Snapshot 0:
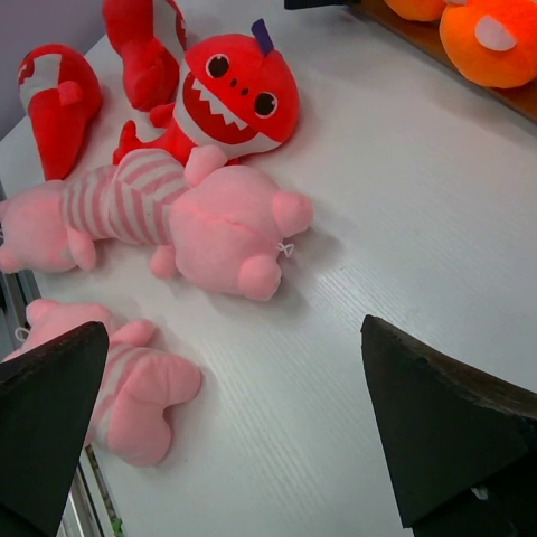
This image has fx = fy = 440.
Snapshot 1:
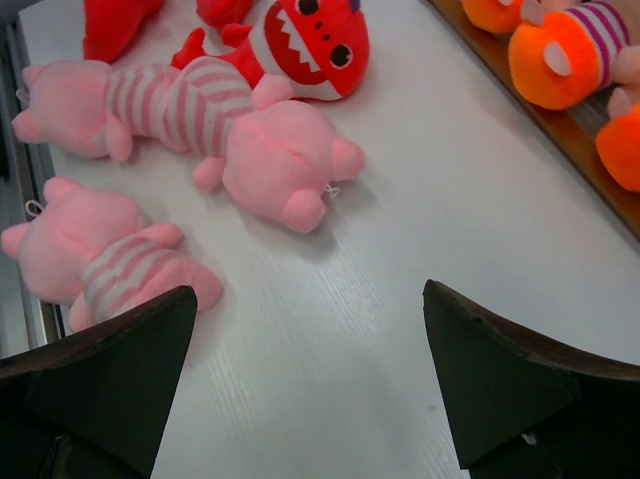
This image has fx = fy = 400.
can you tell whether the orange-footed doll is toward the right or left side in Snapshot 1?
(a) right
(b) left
a
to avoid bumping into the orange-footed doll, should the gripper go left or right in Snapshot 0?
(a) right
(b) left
b
